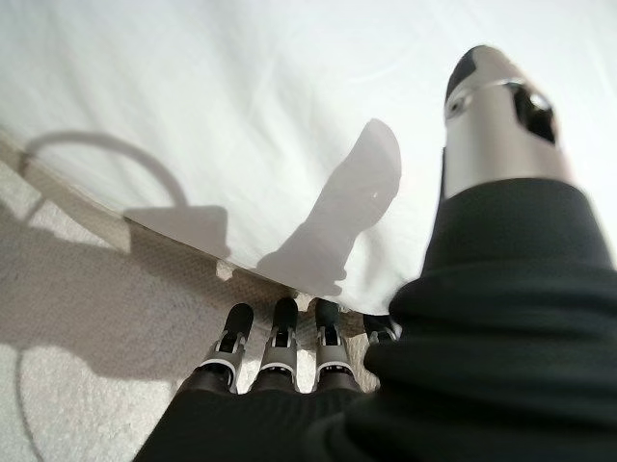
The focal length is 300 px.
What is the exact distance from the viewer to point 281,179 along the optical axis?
0.126 metres

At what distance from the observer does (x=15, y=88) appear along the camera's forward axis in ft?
0.376

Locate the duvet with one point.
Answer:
[242, 116]

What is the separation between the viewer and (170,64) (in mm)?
118

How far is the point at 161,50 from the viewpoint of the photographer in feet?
0.385
